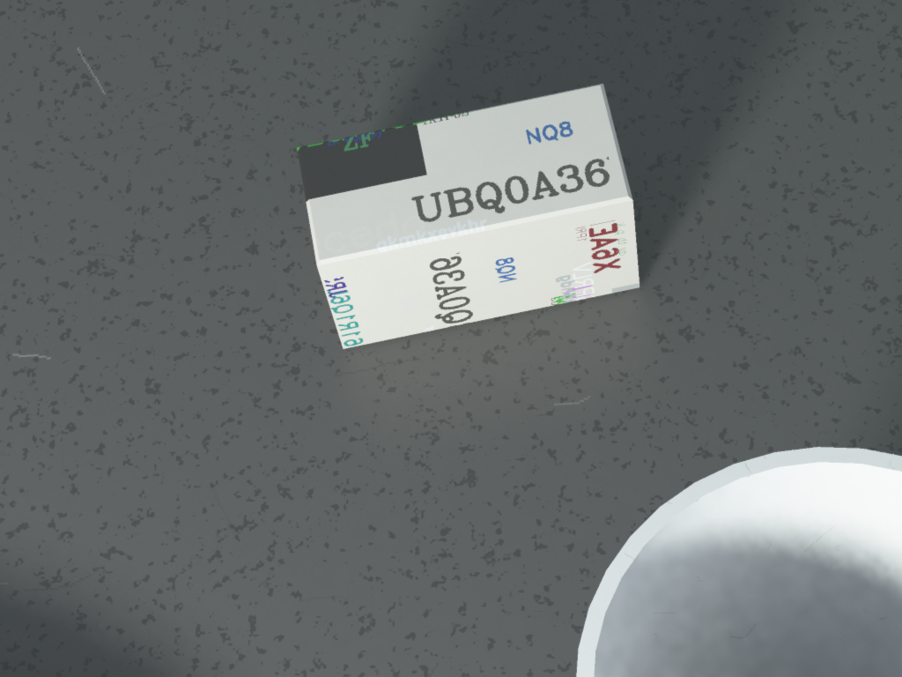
Question: What distance separates the spot at (331,531) from the camera?
Answer: 51.4 centimetres

Question: What distance separates the spot at (315,182) from the camera?
Answer: 51.2 centimetres

Question: What distance separates the box at (470,216) from the camera?
Answer: 50.3 centimetres

Question: What distance separates the spot at (591,97) from the camera?
Answer: 51.5 centimetres

Question: What distance separates the spot at (843,336) from the camera?
Answer: 52.4 centimetres

Question: What distance separates the spot at (527,396) from the camera?
Answer: 52.5 centimetres

Question: Is the spot at (792,545) more distant from the camera than 20 centimetres? (yes/no)
Answer: yes

Question: Tell me how far into the scene the spot at (547,288) sits, measured from the camera.
Answer: 52.8 centimetres

